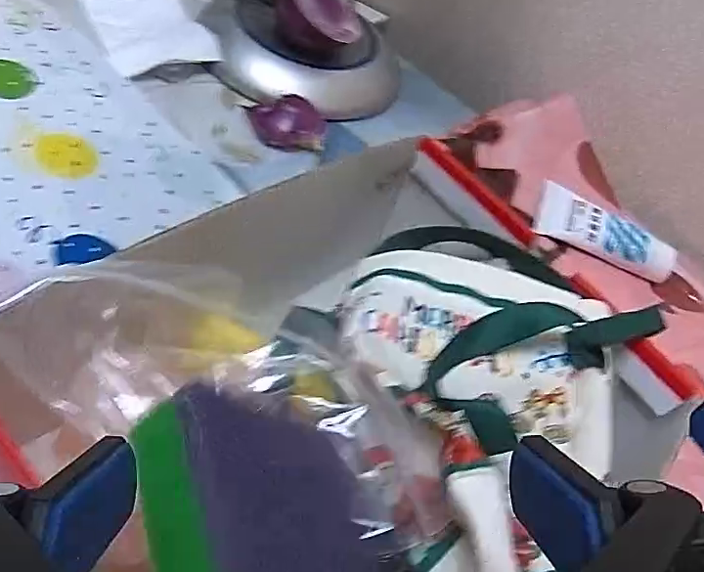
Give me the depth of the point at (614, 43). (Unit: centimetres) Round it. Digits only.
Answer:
61
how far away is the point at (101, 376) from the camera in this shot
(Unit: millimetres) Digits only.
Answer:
271
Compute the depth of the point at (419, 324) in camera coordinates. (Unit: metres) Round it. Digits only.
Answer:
0.31
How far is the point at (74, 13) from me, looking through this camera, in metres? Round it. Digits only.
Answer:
0.56
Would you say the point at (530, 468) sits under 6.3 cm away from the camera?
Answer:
no
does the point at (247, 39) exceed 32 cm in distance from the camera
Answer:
yes
